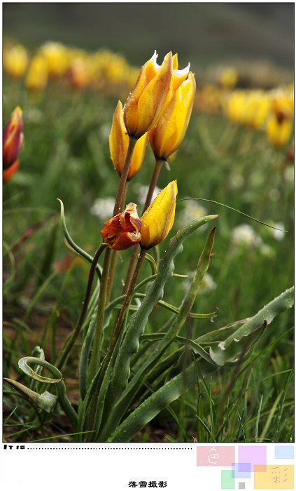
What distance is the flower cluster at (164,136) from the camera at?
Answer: Depth: 41.7 centimeters.
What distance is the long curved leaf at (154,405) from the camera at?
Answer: Depth: 43.1 centimeters.
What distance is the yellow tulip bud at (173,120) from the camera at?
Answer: Depth: 41.2 centimeters.
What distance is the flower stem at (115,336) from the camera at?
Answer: Depth: 42.3 centimeters.
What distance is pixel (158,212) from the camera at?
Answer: Depth: 38.7 centimeters.
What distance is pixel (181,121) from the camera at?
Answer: Depth: 41.3 centimeters.
